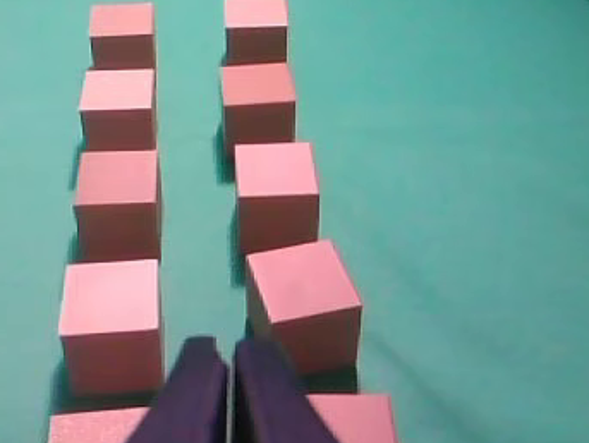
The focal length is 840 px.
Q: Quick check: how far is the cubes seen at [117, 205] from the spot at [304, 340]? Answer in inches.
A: 3.3
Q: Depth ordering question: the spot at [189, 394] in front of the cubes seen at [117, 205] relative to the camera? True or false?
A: true
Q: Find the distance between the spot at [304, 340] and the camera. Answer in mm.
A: 266
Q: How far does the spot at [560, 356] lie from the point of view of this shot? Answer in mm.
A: 286
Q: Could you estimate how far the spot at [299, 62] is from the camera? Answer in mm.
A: 427
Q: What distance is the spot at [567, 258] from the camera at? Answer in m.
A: 0.324
